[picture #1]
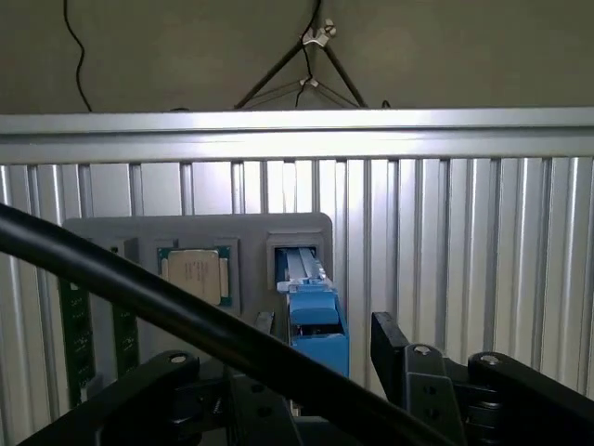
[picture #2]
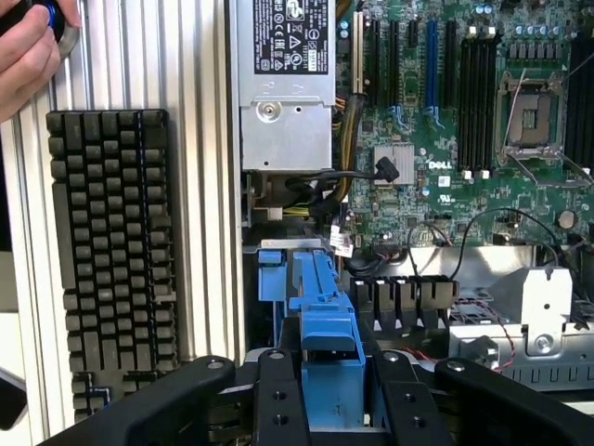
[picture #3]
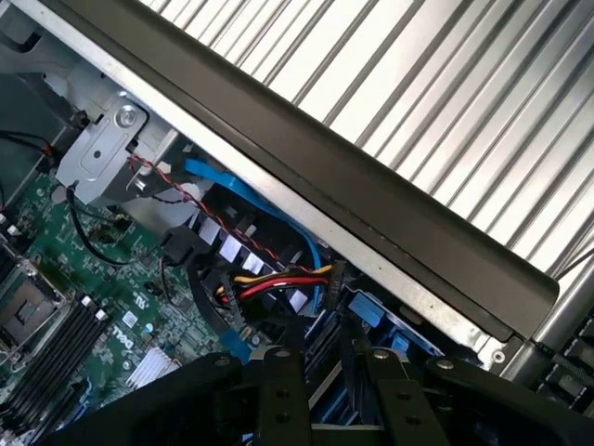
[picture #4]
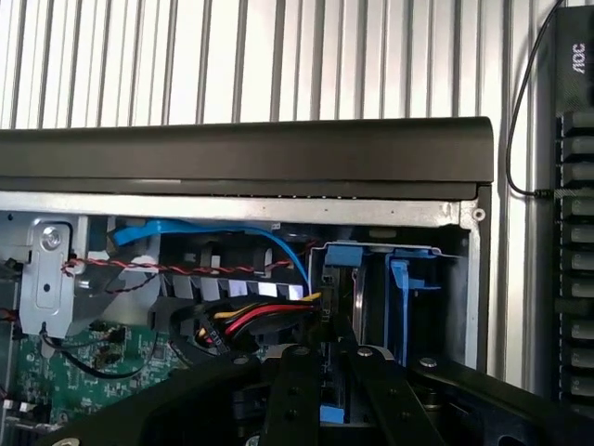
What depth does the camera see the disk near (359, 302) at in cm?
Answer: 17.6
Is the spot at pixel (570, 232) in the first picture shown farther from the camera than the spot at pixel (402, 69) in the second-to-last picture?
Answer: No.
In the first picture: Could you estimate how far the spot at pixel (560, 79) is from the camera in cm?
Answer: 110.2
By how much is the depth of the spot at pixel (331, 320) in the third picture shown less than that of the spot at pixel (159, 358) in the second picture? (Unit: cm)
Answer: 22.1
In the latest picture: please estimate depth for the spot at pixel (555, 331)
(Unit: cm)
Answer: 27.0
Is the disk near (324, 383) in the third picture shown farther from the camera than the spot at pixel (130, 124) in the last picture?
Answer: No.
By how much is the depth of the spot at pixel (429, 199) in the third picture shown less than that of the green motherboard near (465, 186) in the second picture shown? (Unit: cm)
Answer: 24.3
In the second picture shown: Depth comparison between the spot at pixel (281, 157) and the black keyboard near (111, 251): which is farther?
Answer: black keyboard near (111, 251)
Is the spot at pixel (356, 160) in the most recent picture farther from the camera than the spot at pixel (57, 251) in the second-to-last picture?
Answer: No.
